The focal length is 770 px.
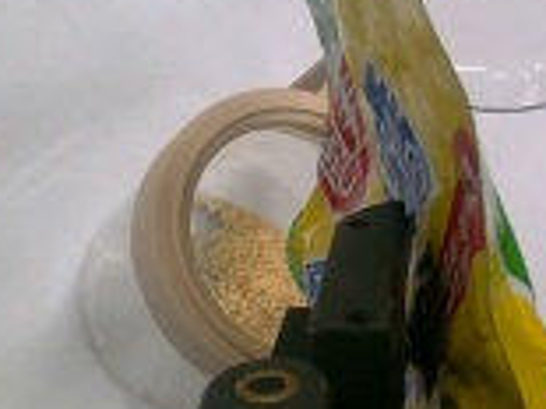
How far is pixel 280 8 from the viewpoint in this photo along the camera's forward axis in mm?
327

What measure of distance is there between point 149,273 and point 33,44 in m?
0.129

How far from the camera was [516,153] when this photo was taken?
35.6 centimetres

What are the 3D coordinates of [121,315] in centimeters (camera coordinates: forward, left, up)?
(26.6, 4.9, -3.7)

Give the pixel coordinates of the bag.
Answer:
[445,188]

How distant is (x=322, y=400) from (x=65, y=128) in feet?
0.733

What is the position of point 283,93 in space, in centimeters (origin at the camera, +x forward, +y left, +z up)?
(20.6, -0.4, 2.9)

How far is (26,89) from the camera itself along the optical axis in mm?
276

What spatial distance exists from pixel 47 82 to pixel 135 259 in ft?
0.368

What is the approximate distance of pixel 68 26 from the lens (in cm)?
28.9

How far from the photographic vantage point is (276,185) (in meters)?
0.303

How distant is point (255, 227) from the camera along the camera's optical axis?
293 millimetres

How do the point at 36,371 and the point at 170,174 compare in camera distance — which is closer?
the point at 170,174

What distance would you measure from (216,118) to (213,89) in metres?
0.110

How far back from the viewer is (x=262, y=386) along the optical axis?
0.247 feet

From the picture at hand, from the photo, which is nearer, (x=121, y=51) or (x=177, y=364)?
(x=177, y=364)

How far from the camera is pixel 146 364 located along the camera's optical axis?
26.5 cm

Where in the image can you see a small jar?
(170,213)

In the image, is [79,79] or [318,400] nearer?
[318,400]
